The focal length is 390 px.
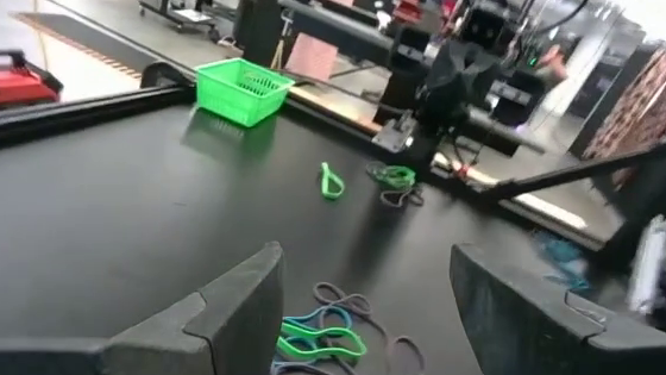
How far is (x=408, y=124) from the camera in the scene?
675mm

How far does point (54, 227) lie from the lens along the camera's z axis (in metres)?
0.299

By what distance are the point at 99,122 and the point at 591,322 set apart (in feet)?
1.706

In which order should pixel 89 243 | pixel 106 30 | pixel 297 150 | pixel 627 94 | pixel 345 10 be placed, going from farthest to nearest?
1. pixel 627 94
2. pixel 106 30
3. pixel 345 10
4. pixel 297 150
5. pixel 89 243

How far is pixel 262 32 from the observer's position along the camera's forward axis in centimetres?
347.9

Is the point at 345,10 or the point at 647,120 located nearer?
the point at 345,10

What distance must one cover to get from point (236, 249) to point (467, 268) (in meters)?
0.285

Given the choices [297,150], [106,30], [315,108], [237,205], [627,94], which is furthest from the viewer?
[627,94]

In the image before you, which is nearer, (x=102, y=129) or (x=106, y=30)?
(x=102, y=129)

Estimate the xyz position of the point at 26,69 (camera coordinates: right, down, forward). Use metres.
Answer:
(-1.202, -0.462, 1.508)

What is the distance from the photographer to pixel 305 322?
0.307 metres

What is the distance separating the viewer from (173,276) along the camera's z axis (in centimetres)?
29.8

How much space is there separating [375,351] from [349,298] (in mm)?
53

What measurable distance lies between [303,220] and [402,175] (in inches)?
10.21

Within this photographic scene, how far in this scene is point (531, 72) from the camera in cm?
45.9

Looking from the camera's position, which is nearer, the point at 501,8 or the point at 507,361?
the point at 507,361

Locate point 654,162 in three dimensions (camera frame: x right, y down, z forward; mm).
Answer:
(524, -41, 618)

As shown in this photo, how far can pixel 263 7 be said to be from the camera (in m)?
3.376

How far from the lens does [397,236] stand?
474mm

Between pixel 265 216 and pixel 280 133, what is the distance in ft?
0.767

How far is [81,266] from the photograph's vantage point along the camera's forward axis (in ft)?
0.911

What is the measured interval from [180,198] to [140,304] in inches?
5.41

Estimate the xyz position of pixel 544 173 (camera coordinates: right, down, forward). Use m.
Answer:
(0.350, -0.023, 0.633)
